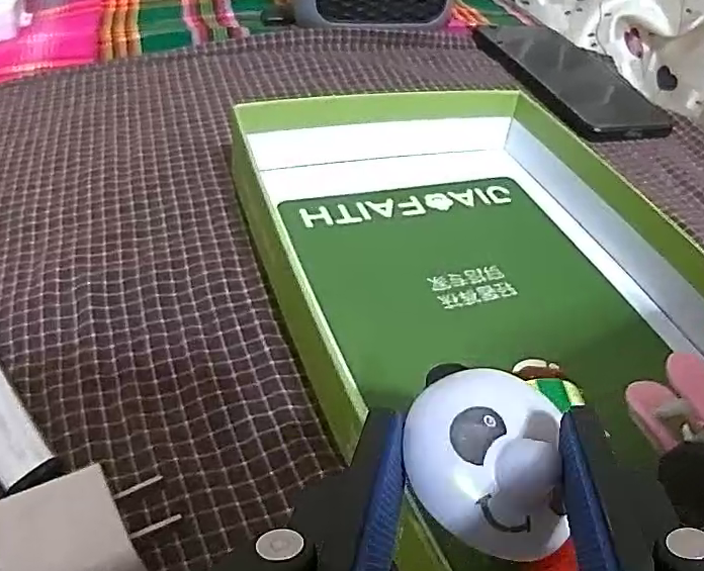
How far does the camera sit from point (9, 289) in millimetres? Answer: 217
What's the straight distance from point (515, 304) over to point (9, 289) in millimetres? Answer: 195
How far away does point (514, 55) sit from the point where this was shot in millimetres? Answer: 397
distance camera point (515, 304)
Answer in millimetres. Answer: 226
How far off is point (617, 390) from whoever took this picture in millimetres? Answer: 197
Out of point (341, 540) and point (162, 13), which one is the farther away? Answer: point (162, 13)
If I'm looking through this camera, how far away is point (425, 401) in millimetres? Answer: 121
